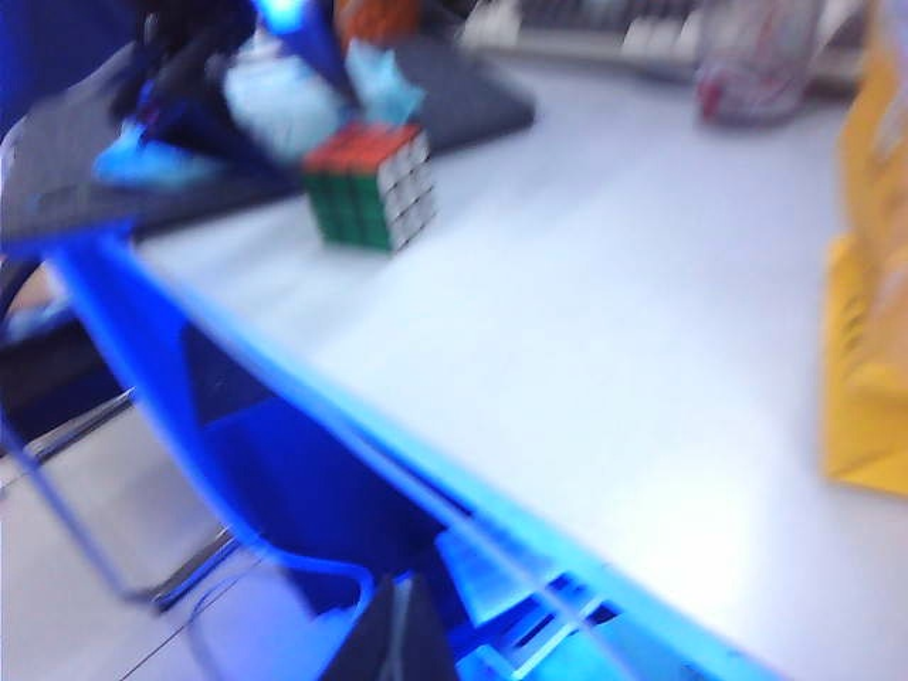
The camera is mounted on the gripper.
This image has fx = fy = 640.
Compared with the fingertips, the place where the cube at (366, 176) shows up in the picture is higher.
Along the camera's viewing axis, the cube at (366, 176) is 36.9 cm out.
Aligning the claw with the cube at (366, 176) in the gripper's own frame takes 5.2 cm left and 3.2 cm down.
